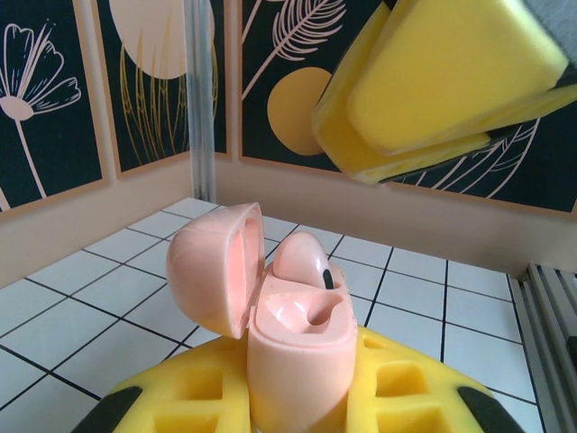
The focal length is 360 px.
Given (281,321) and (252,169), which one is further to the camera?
(252,169)

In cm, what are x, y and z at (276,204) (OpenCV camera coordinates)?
(-2.5, -3.4, 85.0)

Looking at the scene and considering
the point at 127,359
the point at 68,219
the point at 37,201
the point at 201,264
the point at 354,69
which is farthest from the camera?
the point at 68,219

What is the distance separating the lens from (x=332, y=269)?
8.8 cm

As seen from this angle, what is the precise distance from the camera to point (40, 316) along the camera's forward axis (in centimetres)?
46.9

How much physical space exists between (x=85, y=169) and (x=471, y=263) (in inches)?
29.29

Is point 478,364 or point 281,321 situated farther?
point 478,364

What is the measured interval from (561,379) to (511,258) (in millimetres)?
297

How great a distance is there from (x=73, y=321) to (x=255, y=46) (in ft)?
1.979

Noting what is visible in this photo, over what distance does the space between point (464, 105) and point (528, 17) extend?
0.059 ft

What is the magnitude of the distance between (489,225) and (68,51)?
77.9 centimetres

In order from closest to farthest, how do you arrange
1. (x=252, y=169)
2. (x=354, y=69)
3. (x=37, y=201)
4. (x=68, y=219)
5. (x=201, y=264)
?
1. (x=201, y=264)
2. (x=354, y=69)
3. (x=37, y=201)
4. (x=68, y=219)
5. (x=252, y=169)

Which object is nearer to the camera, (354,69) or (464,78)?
(464,78)

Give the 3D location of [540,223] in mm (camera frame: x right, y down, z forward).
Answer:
(460, 9, 641)

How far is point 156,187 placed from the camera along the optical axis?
0.774m

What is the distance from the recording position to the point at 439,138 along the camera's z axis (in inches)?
3.02

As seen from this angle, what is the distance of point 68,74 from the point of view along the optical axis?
541 millimetres

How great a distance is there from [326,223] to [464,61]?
74.6 centimetres

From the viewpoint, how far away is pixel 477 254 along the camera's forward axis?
27.66 inches

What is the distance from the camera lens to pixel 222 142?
2.802 ft

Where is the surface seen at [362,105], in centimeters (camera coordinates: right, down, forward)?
(1.6, -2.4, 7.5)

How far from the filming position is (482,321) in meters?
0.509

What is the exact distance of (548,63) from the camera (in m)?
0.066
